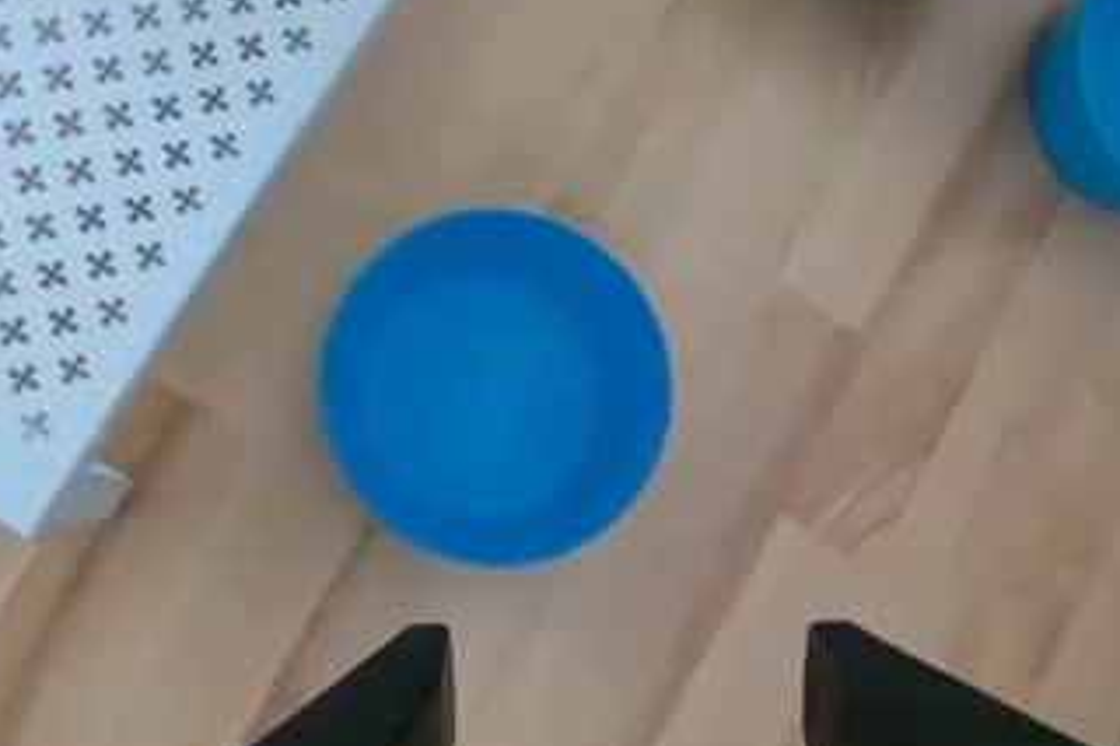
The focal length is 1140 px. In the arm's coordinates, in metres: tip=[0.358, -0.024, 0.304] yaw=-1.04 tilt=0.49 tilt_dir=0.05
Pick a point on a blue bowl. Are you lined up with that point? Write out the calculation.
Blue bowl: at (498, 369)
Spot straight below the gripper: (360, 610)
Gap right in the picture ≈ 0.050 m
Gap up in the picture ≈ 0.089 m
Picture right, in the arm's axes = (cos(yaw), sin(yaw)) = (cos(-1.04), sin(-1.04)) = (0.506, -0.862)
Picture up, in the arm's axes = (-sin(yaw), cos(yaw)) = (0.862, 0.506)
Move = gap right · picture right + gap up · picture up = 0.050 · (0.506, -0.862) + 0.089 · (0.862, 0.506) = (0.102, 0.002) m
Target = tip + move = (0.358, -0.024) + (0.102, 0.002) = (0.460, -0.022) m
Distance to move = √(0.102² + 0.002²) = 0.102 m
Lined up (within 0.02 m)? 0.102 ≥ 0.02, so no
